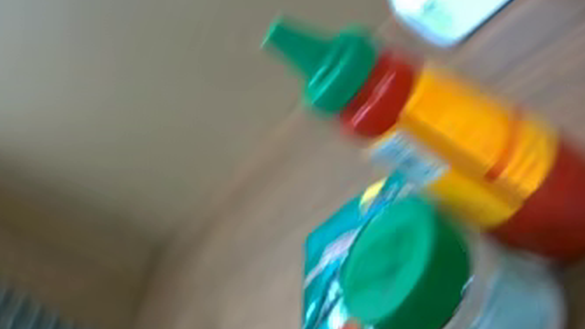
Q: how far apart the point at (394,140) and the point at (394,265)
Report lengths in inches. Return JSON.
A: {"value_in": 2.2}
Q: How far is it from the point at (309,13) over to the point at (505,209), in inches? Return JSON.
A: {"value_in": 18.3}
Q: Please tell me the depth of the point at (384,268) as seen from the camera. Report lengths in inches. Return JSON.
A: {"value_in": 10.4}
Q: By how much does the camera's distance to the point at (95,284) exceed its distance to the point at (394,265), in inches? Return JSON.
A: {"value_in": 30.3}
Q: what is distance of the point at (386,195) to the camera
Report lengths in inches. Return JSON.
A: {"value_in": 16.8}
